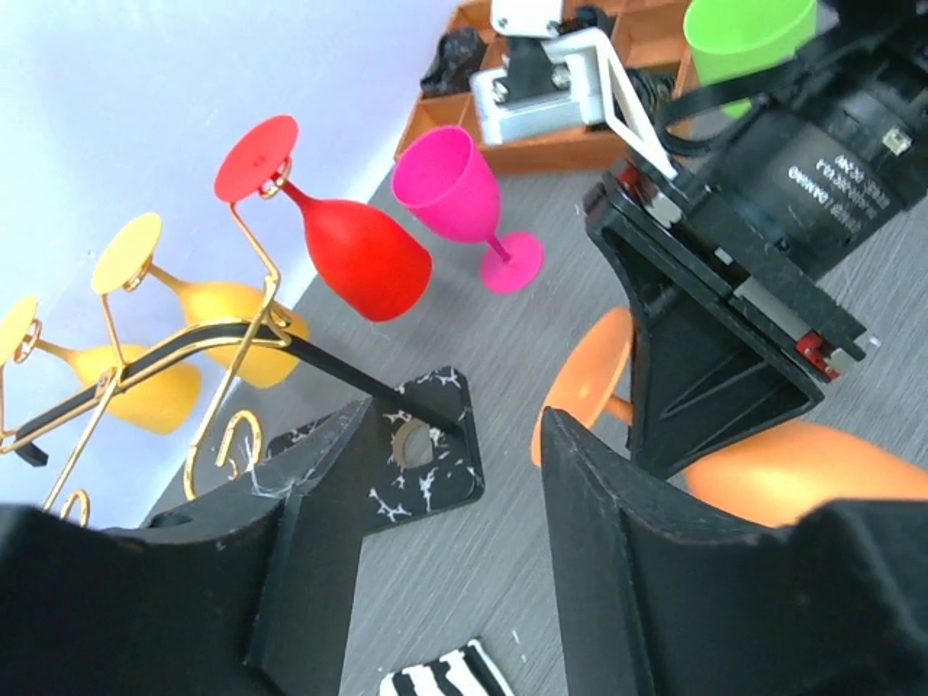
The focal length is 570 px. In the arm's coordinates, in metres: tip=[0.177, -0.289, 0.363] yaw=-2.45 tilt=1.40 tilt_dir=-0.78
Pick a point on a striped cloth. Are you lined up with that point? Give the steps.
Striped cloth: pixel (461, 673)
Where the gripper would land, going straight down: (690, 568)
Offset right in the image ≈ -0.184 m
Offset up in the image ≈ -0.071 m
Image right, in the arm's axes = (cos(yaw), sin(yaw)) = (cos(-2.45), sin(-2.45)) = (-0.770, -0.638)
Image up, in the arm's axes = (-sin(yaw), cos(yaw)) = (0.638, -0.770)
Move = offset right · image right + offset up · image up = -0.184 · (-0.770, -0.638) + (-0.071) · (0.638, -0.770) = (0.096, 0.172) m
Goal = tip + move = (0.177, -0.289) + (0.096, 0.172) = (0.273, -0.117) m
Distance to move = √(0.096² + 0.172²) = 0.197 m
Lined up (within 0.02 m)? 0.197 ≥ 0.02, so no
